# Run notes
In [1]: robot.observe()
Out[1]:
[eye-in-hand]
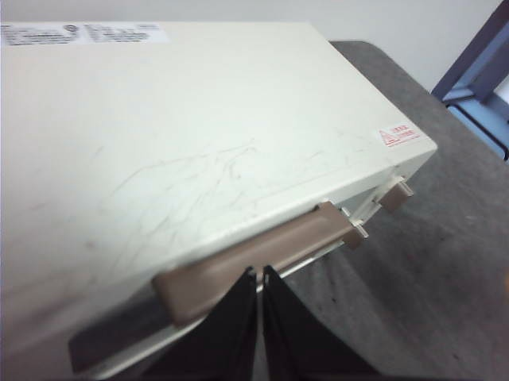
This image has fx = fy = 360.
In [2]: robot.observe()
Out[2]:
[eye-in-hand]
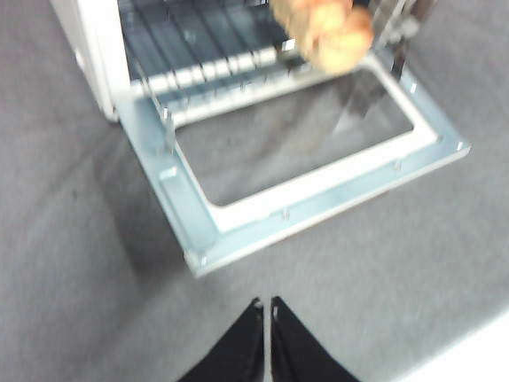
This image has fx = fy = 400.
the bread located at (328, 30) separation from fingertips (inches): 10.1
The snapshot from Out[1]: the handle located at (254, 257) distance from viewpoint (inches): 8.1
